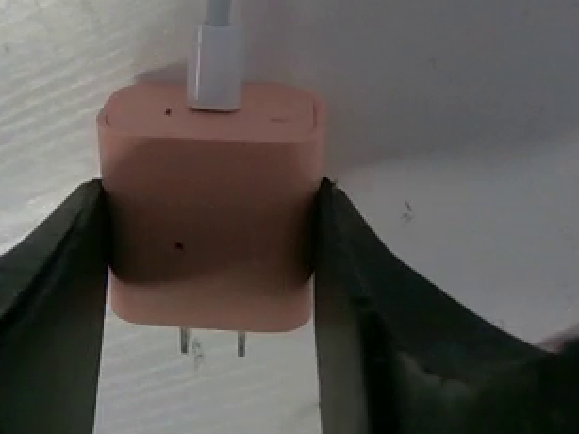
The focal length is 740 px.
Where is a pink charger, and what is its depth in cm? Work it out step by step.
Position in the image: (210, 189)
Endpoints: (211, 112), (211, 329)
Size in the image = 329 − 112 = 217 px
Physical size ≈ 4.2 cm
Distance from the camera = focal length × physical size ÷ size in the image = 740 × 4.2 ÷ 217 = 14.3 cm
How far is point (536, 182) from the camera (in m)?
0.155
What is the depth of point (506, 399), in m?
0.041
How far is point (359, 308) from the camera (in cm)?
8.6
